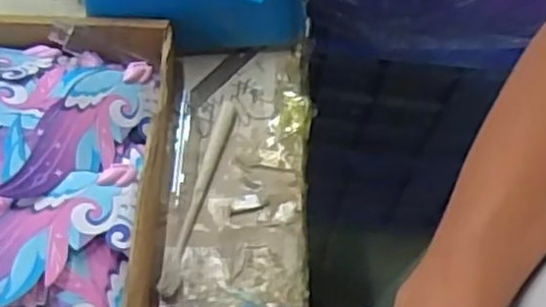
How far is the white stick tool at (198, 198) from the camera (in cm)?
55.4
